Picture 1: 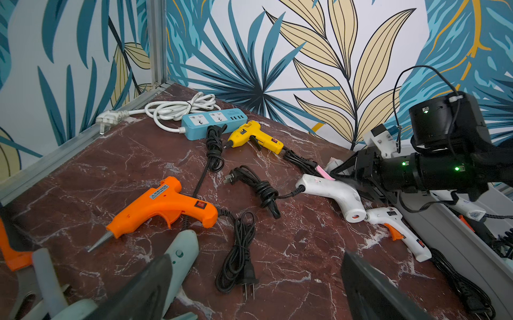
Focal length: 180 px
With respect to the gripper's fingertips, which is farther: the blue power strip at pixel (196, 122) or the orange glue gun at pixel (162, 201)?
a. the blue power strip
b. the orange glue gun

a. the blue power strip

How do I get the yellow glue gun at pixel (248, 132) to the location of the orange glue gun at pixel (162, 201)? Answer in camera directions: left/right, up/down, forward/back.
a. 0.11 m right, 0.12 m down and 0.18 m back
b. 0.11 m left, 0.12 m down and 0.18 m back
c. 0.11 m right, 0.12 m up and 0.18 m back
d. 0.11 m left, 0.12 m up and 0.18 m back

b. 0.11 m left, 0.12 m down and 0.18 m back

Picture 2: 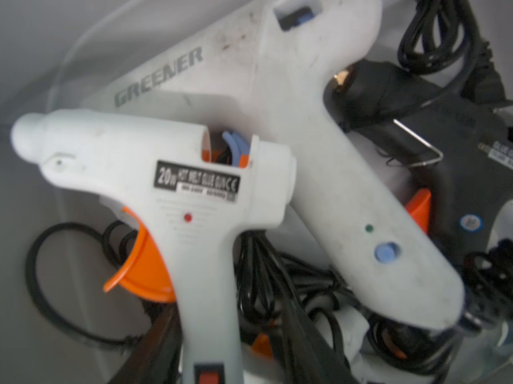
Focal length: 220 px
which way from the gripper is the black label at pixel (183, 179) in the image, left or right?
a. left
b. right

a. left

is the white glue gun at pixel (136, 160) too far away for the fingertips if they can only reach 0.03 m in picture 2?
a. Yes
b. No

a. Yes

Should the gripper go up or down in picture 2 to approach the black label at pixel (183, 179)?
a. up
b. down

a. up

